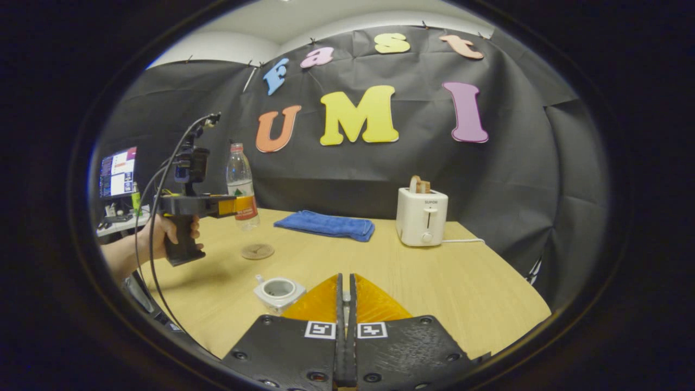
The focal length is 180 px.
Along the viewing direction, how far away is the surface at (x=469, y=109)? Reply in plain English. The depth is 0.428 m.
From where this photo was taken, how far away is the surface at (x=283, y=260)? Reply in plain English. Approximately 0.365 m.
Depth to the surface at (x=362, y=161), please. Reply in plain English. Close to 0.678 m.
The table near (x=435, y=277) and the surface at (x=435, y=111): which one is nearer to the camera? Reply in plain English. Closer: the table near (x=435, y=277)
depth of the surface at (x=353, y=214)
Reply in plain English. Around 0.735 m.
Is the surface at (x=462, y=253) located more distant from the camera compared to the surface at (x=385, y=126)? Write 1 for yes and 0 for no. 0
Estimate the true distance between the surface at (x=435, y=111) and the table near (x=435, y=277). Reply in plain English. ~0.614 m
